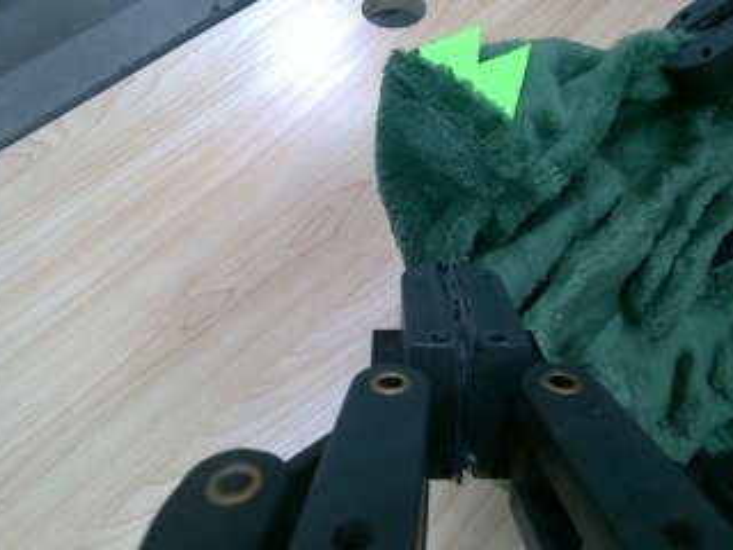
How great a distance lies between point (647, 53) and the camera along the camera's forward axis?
144mm

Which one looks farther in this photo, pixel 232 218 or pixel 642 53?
pixel 232 218

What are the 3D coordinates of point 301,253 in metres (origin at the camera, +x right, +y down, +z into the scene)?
(-0.035, -0.012, 0.276)

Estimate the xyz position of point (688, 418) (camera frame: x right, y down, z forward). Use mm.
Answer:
(119, 53, 176)

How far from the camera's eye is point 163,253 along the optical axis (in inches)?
11.10

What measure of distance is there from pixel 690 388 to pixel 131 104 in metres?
0.357

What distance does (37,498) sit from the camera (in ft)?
0.739

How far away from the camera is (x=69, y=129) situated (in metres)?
0.333

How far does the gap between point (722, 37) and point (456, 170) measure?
0.310ft

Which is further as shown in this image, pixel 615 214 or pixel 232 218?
pixel 232 218

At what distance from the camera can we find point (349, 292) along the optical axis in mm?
263

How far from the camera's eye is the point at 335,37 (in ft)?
1.184

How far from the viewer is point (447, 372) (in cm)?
7.8

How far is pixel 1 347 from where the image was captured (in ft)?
0.859

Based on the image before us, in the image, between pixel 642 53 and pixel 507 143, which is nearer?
pixel 507 143

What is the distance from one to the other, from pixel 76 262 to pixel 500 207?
253 millimetres

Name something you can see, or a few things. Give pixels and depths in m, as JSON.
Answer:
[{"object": "fleece", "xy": [617, 230], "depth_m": 0.146}]

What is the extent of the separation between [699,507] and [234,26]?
40.7 centimetres
